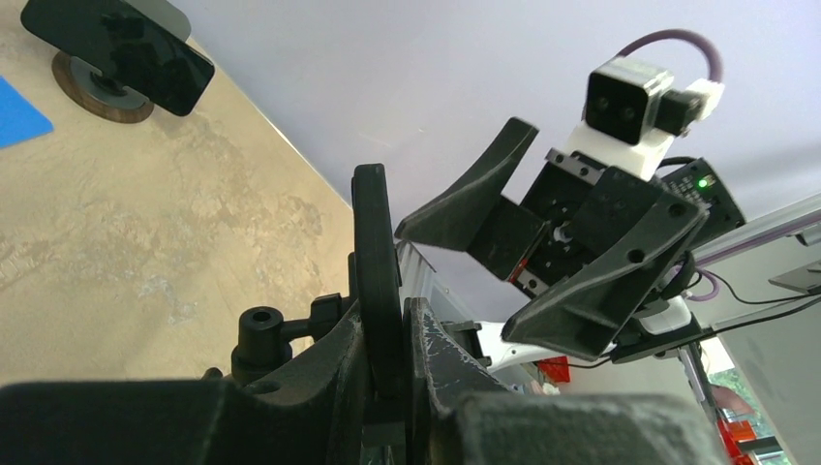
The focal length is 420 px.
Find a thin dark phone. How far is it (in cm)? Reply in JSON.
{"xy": [377, 242], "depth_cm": 12.9}
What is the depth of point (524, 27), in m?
0.585
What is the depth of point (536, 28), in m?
0.583
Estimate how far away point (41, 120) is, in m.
0.384
